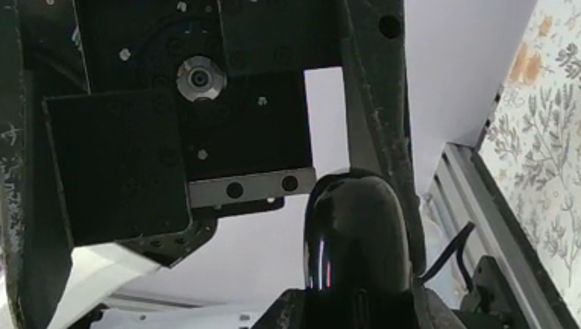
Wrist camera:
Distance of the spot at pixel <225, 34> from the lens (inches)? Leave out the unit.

8.7

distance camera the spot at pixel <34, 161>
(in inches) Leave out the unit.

7.0

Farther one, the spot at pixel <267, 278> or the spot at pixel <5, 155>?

spot at pixel <267, 278>

